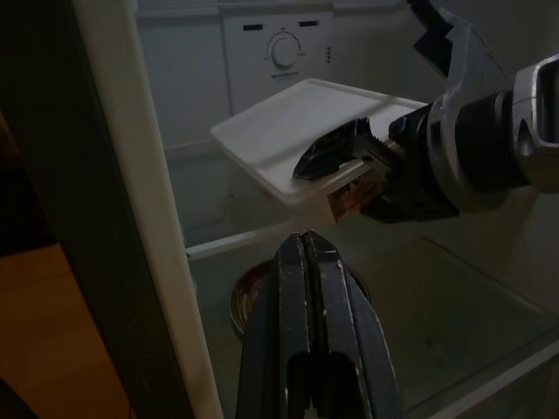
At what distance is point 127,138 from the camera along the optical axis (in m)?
0.122

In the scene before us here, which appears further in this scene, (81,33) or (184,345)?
(184,345)

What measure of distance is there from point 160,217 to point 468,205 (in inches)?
6.04

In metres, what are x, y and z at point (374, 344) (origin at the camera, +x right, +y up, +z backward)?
(0.017, -0.026, -0.068)

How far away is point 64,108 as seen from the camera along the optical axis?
0.114 metres

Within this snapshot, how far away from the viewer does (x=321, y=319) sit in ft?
0.236

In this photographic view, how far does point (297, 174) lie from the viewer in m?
0.249

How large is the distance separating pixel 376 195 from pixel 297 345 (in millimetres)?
180

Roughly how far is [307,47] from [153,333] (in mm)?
429

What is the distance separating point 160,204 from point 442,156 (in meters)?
0.134

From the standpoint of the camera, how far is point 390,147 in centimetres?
20.6

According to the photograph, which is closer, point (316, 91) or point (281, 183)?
point (281, 183)

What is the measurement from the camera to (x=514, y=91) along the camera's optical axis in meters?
0.161

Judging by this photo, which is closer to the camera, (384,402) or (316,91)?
(384,402)

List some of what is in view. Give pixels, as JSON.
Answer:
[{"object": "bowl", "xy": [244, 297]}]

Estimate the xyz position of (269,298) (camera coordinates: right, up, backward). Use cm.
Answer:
(-0.3, -2.0, -7.9)

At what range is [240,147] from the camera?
33.7cm

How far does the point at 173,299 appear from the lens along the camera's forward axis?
0.158m
